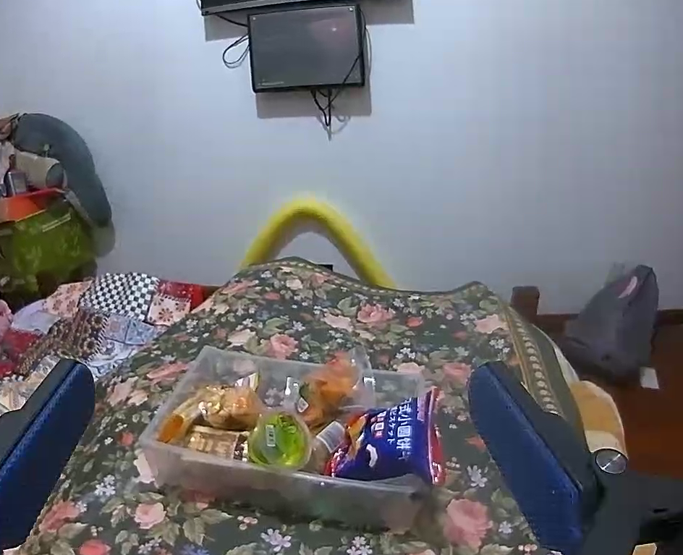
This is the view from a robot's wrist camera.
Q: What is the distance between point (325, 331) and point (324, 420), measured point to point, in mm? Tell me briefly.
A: Straight-line distance, point (325, 331) to point (324, 420): 308 mm.
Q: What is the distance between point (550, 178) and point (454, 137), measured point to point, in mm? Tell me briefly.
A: Straight-line distance, point (550, 178) to point (454, 137): 398 mm.
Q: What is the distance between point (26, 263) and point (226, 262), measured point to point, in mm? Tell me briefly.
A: Straight-line distance, point (26, 263) to point (226, 262): 813 mm.
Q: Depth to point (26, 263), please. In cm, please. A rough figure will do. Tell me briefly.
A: Seen from the camera, point (26, 263) lies at a depth of 138 cm.
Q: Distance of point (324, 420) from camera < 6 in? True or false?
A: false
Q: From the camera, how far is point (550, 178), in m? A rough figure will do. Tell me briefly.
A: Point (550, 178) sits 1.50 m from the camera.
